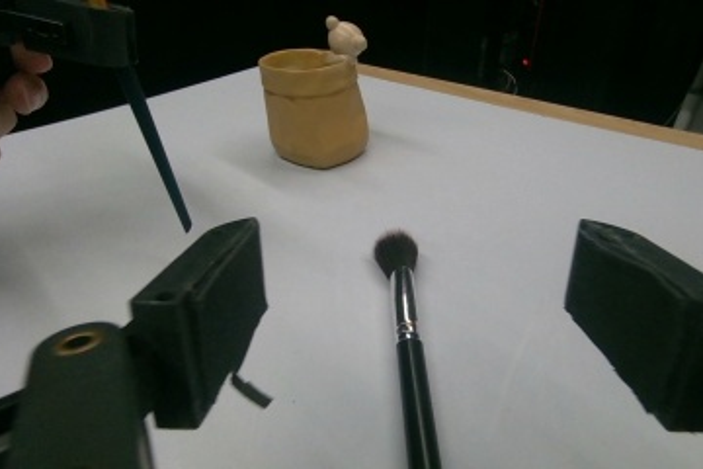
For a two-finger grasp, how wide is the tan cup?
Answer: Roughly 7.4 cm.
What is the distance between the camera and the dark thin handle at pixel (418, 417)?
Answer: Its depth is about 15.7 cm.
